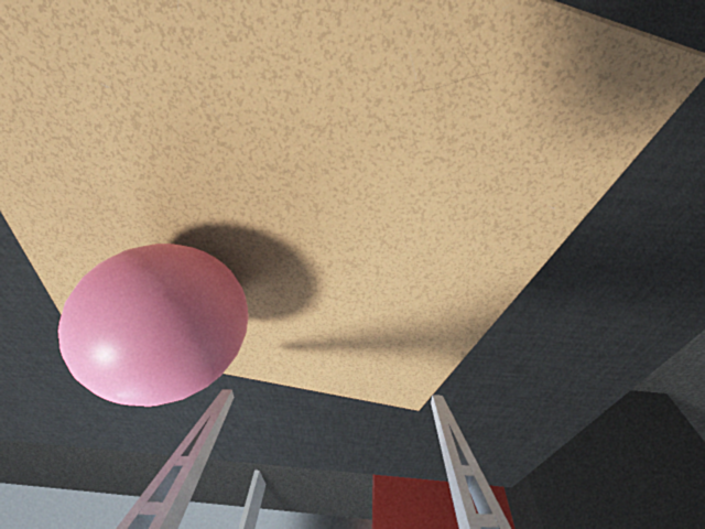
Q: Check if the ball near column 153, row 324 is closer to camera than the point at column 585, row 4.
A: Yes.
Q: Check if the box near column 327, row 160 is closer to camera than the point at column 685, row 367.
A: Yes.
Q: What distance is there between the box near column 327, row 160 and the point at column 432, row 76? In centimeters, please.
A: 3.3 cm.
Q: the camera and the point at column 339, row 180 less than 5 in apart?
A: Yes.
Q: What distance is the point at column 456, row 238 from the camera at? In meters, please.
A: 0.096 m.
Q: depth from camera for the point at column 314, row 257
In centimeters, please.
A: 10.5 cm.
